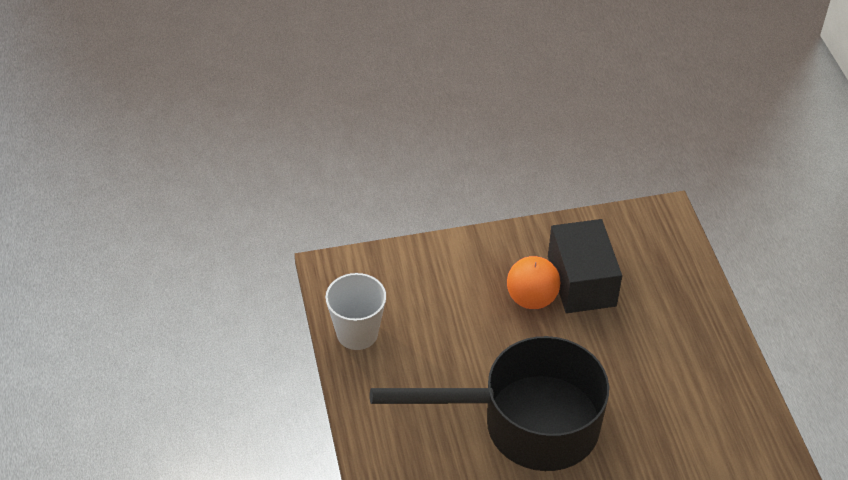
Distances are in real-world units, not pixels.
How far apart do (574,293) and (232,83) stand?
1571mm

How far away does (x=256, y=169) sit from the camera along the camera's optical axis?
10.682 ft

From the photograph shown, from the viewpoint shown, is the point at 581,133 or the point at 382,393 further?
the point at 581,133

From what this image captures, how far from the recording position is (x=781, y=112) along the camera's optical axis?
3.401 meters

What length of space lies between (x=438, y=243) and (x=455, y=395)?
38.2 cm

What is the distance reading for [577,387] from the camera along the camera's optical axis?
2064 millimetres

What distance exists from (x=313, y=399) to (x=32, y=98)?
1.146m

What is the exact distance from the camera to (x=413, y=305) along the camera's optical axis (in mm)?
2168

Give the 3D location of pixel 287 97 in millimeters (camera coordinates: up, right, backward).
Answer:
(349, -334, -3418)

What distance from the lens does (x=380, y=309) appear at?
2047 mm

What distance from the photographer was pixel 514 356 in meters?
2.021

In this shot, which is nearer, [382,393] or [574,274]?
[382,393]

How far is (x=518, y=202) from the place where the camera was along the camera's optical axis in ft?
10.484

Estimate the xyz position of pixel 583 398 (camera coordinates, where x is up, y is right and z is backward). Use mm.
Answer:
(-233, 234, -2051)

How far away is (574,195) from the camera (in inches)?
126.44

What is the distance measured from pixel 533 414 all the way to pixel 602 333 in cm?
19.0

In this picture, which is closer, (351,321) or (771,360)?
(351,321)
